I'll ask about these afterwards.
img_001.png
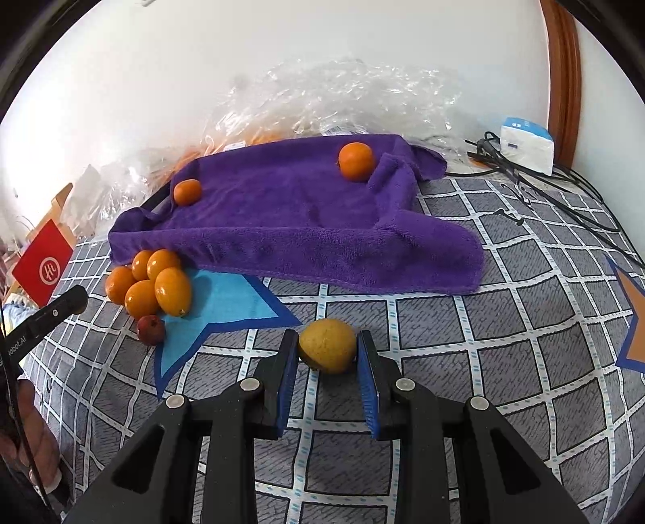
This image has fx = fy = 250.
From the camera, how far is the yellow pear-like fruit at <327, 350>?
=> about 4.1 in
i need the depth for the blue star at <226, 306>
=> about 6.5 in
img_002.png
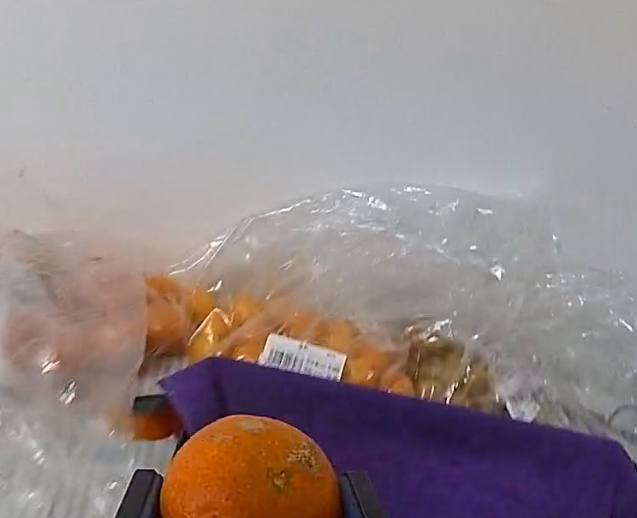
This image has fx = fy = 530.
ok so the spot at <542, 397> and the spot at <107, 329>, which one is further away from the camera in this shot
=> the spot at <542, 397>
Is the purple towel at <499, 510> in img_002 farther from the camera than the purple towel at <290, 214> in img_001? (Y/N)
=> Y
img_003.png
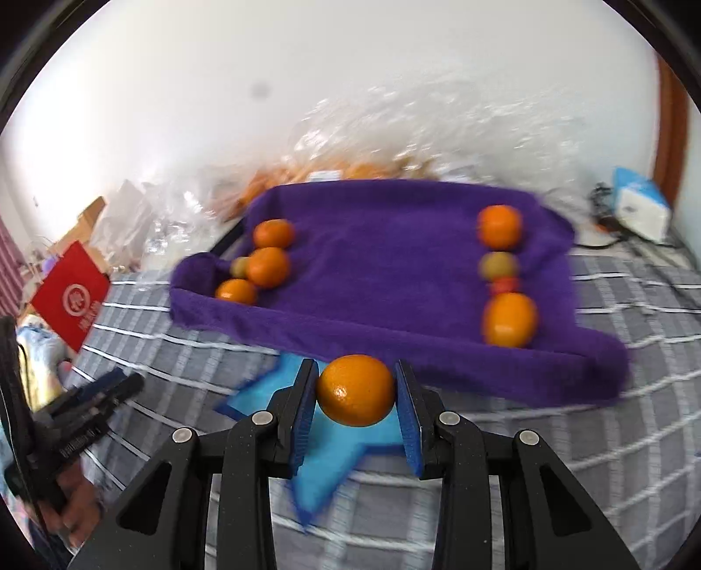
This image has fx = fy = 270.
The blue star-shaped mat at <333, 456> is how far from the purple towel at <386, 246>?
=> about 7.3 in
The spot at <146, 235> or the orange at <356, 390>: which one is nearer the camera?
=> the orange at <356, 390>
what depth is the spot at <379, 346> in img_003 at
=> about 5.8 in
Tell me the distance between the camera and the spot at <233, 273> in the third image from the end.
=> about 7.2 in
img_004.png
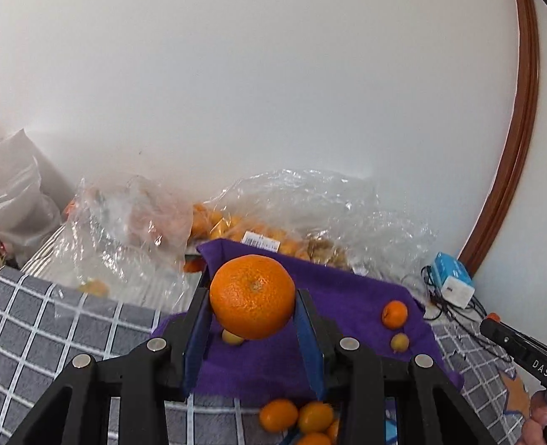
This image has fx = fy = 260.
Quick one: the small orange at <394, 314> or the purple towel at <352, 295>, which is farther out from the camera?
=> the purple towel
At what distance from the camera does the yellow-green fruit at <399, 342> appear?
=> about 11.3 in
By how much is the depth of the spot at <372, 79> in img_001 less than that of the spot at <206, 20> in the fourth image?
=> 1.8 in
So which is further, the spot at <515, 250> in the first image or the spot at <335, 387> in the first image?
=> the spot at <515, 250> in the first image
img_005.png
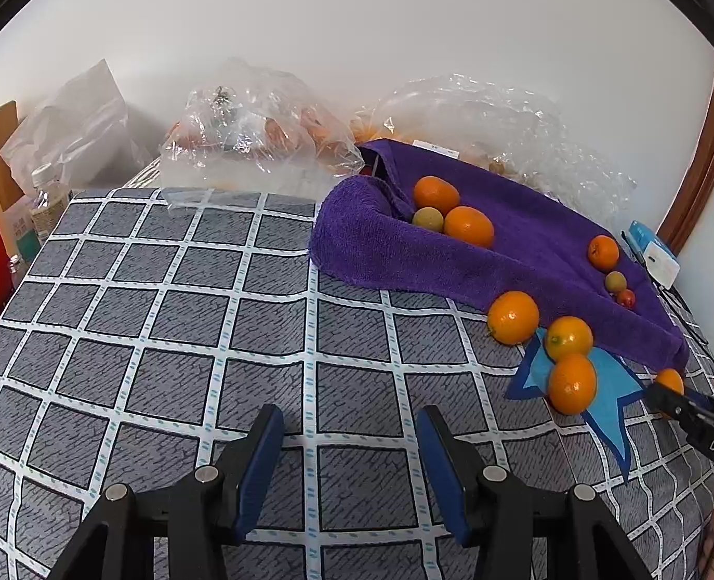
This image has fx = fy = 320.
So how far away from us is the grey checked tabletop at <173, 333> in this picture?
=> about 5.3 in
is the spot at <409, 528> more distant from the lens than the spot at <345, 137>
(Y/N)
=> N
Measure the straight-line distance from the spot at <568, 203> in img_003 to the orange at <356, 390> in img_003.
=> about 14.0 in
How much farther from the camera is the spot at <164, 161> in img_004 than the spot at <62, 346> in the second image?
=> 6.2 in
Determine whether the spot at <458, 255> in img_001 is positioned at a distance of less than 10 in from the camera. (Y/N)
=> Y
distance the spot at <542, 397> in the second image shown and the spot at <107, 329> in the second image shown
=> about 12.6 in
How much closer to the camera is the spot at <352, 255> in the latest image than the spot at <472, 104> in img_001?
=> 5.7 in
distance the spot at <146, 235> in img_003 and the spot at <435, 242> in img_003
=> about 22.7 in
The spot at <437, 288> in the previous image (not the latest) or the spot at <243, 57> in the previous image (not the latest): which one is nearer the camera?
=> the spot at <243, 57> in the previous image (not the latest)
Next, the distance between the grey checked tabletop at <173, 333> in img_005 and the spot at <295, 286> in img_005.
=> about 2.7 in
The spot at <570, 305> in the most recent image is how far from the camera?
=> about 7.1 in
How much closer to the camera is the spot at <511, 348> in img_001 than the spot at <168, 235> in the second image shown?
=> 12.4 in
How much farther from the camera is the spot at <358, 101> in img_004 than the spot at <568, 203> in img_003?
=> 6.6 in
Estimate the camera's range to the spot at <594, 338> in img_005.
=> about 7.5 in
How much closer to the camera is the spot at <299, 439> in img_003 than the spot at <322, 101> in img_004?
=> 13.4 in
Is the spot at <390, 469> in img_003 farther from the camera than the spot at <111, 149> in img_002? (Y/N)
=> N
